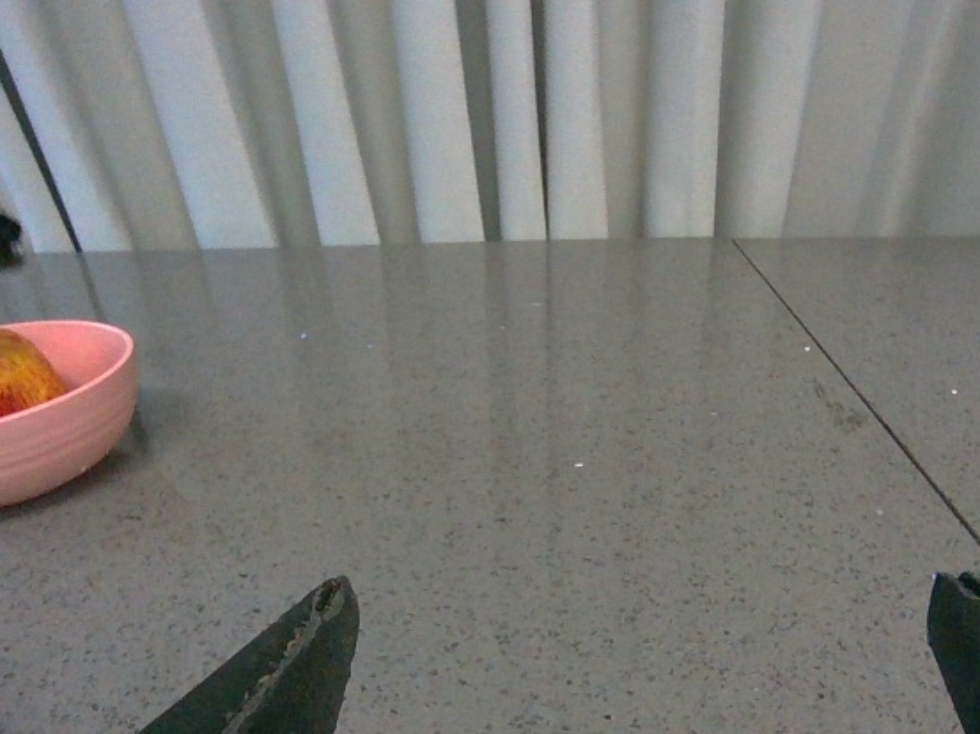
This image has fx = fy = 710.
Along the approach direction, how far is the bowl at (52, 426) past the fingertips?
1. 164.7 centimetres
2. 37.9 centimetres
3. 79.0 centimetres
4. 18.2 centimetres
4.
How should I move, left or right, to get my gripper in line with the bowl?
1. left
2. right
1.
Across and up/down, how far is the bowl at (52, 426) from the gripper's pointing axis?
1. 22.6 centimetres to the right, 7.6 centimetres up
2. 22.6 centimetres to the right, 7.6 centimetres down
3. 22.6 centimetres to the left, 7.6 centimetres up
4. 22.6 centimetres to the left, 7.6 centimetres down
4.
